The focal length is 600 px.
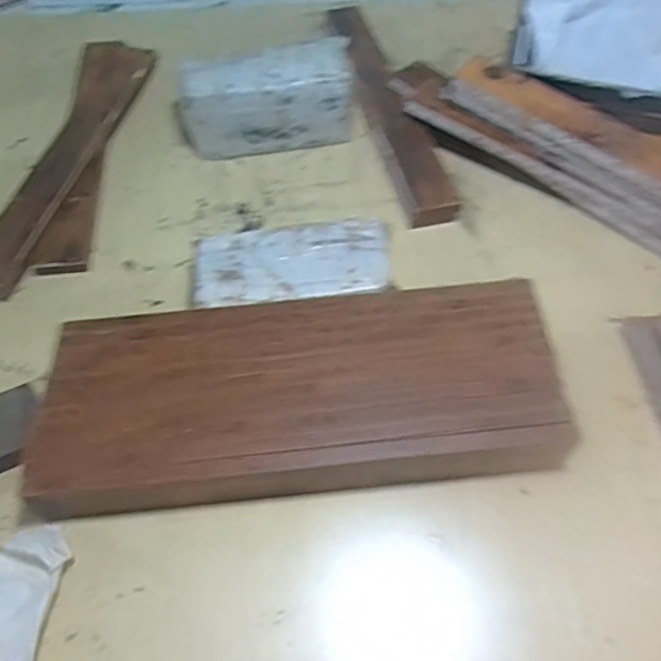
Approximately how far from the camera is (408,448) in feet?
1.678

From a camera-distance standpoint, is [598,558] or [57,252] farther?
[57,252]

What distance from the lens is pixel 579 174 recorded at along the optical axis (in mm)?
711

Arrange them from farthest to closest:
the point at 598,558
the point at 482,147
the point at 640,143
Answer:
1. the point at 482,147
2. the point at 640,143
3. the point at 598,558

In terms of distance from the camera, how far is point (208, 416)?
1.691 feet

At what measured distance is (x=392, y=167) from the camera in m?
0.766

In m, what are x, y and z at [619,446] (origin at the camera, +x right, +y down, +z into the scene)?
(0.269, 0.108, 0.555)

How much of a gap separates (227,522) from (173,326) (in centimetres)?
18.7

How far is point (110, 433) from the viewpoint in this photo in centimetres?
50.4

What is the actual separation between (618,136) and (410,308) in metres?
0.342

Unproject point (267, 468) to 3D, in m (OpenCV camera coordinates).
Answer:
(-0.053, 0.116, 0.498)

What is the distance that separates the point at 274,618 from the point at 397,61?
2.581 ft

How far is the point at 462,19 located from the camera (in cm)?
99.5

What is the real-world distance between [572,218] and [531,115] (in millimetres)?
135

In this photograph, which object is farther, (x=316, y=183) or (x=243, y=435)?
(x=316, y=183)

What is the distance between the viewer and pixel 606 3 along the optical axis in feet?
2.635

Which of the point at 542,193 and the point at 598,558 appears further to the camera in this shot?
the point at 542,193

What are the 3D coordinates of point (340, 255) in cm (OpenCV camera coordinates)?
(1.0, -7.7, 61.4)

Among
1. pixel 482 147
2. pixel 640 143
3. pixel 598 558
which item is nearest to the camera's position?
pixel 598 558

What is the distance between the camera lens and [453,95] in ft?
2.470

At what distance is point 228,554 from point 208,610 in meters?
0.045

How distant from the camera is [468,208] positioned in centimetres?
73.5

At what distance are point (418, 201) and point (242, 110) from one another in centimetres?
24.7
